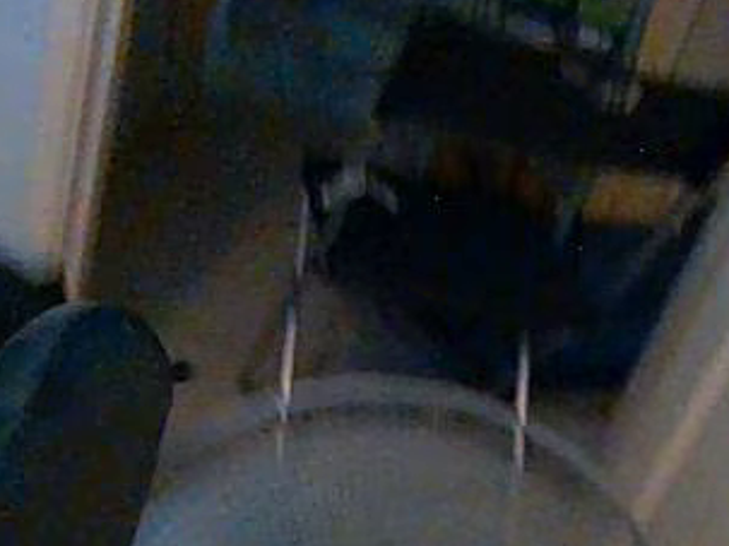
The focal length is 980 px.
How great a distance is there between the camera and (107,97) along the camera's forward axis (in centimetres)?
108.2

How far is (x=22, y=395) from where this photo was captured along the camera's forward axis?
7.7 cm

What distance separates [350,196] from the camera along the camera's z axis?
3.323ft

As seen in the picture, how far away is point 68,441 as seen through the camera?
0.080m

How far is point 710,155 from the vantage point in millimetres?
988

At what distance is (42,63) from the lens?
0.979 meters

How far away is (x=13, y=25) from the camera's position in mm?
965

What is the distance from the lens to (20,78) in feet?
3.234

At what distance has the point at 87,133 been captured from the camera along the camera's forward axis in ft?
3.509
